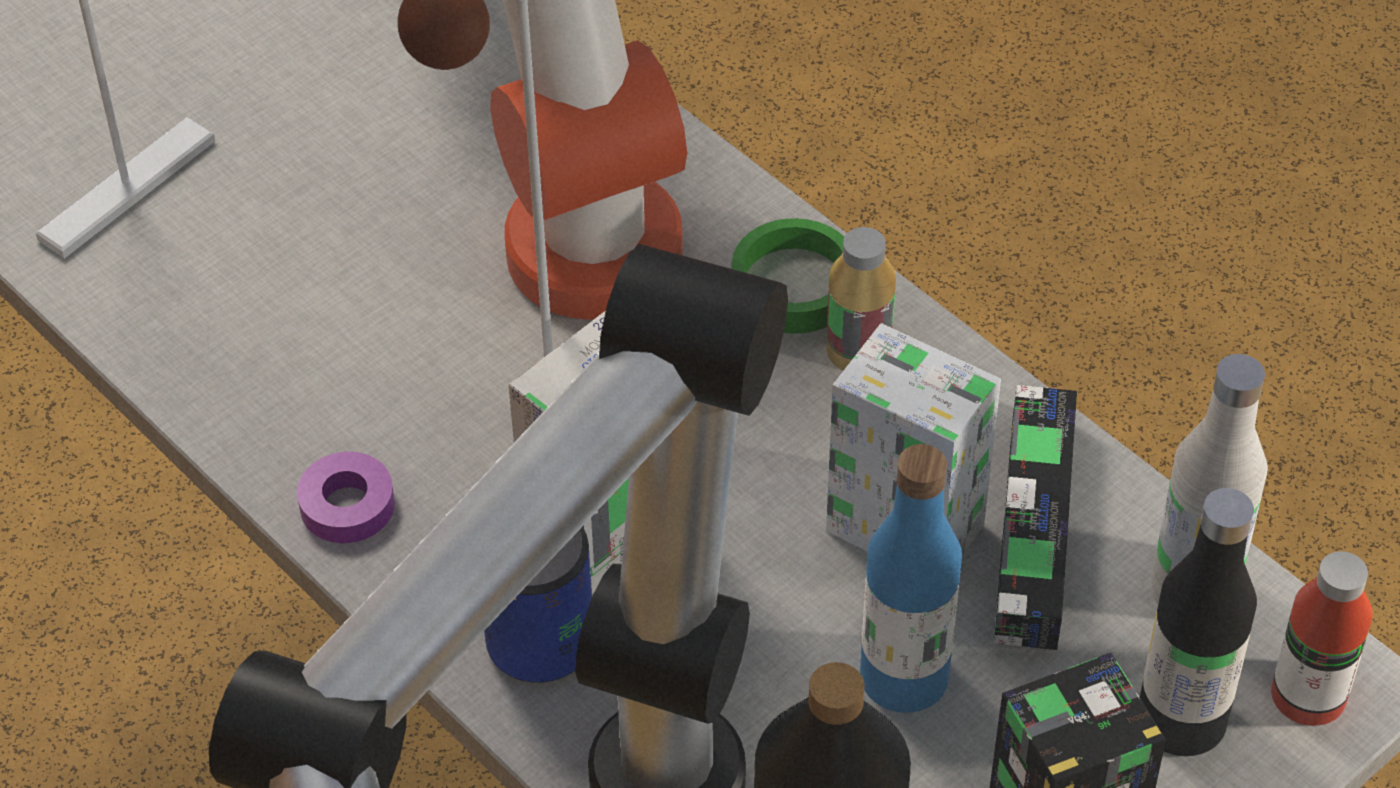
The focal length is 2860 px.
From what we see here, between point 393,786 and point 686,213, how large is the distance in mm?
917

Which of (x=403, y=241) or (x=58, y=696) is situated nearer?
(x=403, y=241)

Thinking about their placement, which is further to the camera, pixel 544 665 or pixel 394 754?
pixel 544 665

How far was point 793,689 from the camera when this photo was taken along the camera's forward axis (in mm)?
1916

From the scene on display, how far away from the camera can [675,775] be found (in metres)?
1.802

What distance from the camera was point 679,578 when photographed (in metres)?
1.670

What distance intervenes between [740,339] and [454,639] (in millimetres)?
229

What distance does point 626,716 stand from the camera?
177.0 cm

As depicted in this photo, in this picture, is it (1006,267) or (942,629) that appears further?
(1006,267)

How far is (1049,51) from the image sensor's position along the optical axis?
3.547m

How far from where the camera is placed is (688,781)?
71.35 inches

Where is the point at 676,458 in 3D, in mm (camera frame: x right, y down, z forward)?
(-13, 37, 1617)

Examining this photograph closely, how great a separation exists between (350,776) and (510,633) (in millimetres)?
342

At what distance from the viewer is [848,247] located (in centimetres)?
201.4

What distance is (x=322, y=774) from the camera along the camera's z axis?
5.081 ft

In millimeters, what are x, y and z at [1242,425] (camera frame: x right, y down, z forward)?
(343, 20, 1806)

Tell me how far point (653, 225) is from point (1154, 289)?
1.284m
